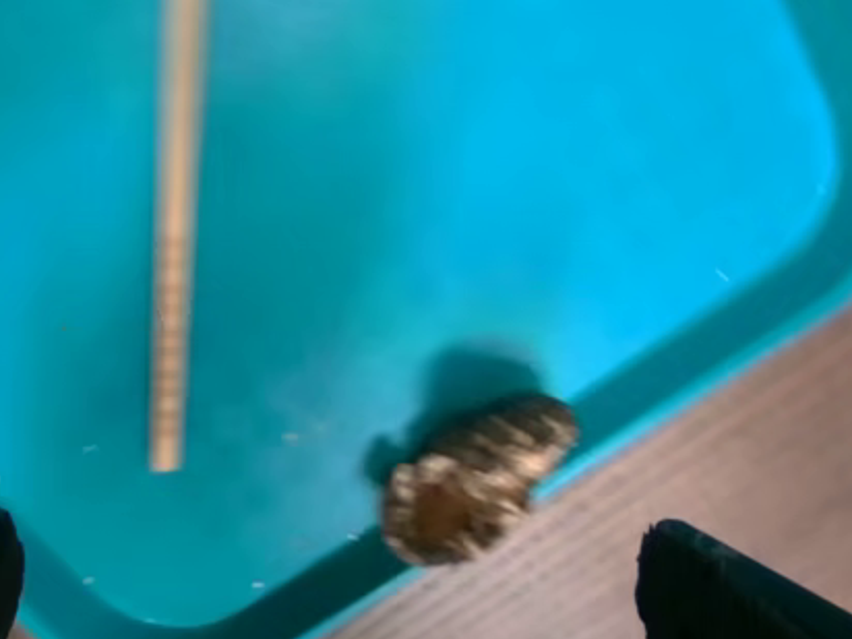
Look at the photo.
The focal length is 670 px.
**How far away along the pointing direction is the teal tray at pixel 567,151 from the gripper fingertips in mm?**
123mm

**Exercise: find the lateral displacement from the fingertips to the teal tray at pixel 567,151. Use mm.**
right 68mm

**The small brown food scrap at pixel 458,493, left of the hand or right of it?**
right

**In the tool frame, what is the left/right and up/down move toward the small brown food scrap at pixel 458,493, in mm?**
right 37mm; down 65mm

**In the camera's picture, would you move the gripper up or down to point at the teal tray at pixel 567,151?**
up

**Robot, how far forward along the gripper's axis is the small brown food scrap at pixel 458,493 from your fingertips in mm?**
84mm

